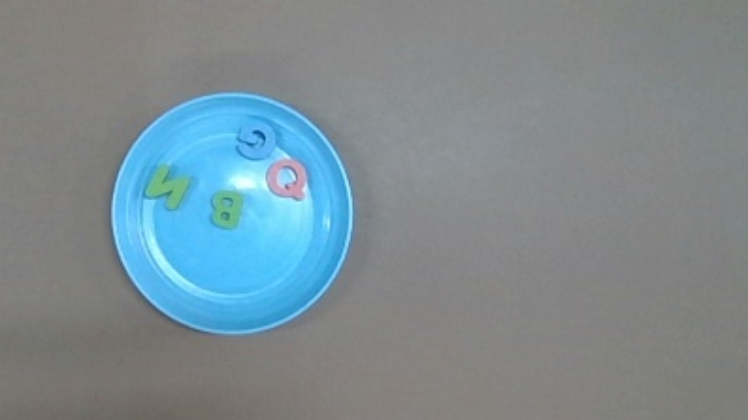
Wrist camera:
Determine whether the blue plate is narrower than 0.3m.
Yep.
